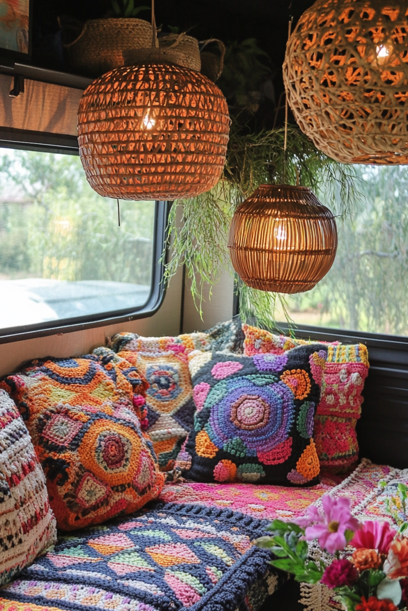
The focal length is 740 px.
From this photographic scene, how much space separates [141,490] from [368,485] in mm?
913

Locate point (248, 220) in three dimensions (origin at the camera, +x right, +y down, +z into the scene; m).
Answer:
(0.13, -0.26, 2.25)

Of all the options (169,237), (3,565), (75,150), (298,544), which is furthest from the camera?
(169,237)

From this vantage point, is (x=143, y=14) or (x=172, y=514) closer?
(x=172, y=514)

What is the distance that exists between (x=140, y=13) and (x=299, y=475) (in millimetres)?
1967

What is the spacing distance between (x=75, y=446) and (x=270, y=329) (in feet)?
3.97

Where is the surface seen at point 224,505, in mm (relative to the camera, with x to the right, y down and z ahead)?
(71, 701, 2581)

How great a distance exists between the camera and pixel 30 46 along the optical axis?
2.37m

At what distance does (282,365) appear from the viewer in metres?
2.95

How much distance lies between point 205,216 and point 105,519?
1.26 meters

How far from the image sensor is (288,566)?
1.47 m

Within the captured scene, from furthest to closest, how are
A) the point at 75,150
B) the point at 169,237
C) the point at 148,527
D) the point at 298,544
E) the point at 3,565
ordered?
the point at 169,237
the point at 75,150
the point at 148,527
the point at 3,565
the point at 298,544

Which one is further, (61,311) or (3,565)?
(61,311)

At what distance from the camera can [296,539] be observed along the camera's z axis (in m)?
1.47

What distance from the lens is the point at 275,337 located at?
3.18m

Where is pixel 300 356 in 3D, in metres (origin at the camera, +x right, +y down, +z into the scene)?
(0.39, 0.20, 2.96)

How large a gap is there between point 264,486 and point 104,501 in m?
0.69

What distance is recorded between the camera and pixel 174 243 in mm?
3185

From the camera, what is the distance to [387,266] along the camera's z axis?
10.3 feet

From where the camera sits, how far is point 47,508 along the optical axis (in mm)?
2207

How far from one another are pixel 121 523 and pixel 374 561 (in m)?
1.21

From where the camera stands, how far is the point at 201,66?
301cm

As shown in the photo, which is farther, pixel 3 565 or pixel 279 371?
pixel 279 371
